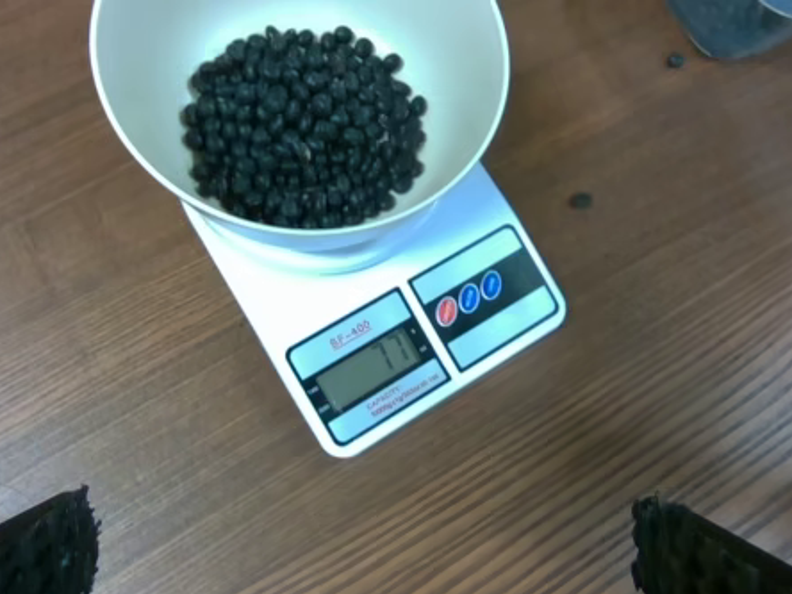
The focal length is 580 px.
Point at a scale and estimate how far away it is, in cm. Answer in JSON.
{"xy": [389, 320], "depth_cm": 29.6}
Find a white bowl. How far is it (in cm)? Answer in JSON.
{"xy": [156, 36], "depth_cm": 25.8}
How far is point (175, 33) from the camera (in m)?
0.271
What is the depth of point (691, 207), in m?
0.359
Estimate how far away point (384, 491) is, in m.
0.299
